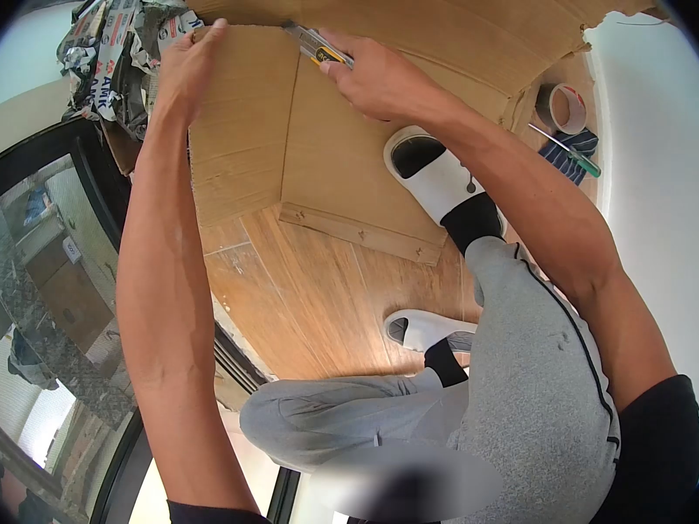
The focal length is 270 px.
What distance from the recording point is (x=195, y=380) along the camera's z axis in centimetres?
16.0

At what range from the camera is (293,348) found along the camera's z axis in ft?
2.416

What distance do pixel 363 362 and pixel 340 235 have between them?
0.418 meters

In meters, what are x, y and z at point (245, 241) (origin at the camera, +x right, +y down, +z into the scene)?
(-0.218, -0.045, 0.537)

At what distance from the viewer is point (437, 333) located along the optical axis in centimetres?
54.1

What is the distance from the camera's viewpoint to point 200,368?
0.556 feet

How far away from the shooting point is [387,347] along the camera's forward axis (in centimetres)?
67.8

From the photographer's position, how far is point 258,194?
417 millimetres

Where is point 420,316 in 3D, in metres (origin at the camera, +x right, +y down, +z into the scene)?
(0.151, 0.114, 0.551)

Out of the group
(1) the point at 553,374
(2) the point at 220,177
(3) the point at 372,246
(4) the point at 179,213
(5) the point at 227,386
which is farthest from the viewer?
(5) the point at 227,386

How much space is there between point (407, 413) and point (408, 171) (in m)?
0.363

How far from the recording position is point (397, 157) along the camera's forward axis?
1.224ft

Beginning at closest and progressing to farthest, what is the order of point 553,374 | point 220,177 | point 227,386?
point 553,374
point 220,177
point 227,386

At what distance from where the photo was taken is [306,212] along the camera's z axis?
474 millimetres

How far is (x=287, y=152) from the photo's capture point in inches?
16.13

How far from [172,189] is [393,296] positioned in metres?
0.477

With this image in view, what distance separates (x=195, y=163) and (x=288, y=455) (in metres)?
0.451

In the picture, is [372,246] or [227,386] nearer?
[372,246]

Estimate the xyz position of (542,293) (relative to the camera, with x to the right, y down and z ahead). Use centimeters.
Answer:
(16.4, 2.5, 18.4)

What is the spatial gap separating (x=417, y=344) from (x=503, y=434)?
504 millimetres

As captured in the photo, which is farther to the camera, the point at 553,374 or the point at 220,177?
the point at 220,177

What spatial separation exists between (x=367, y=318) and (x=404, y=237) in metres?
0.236
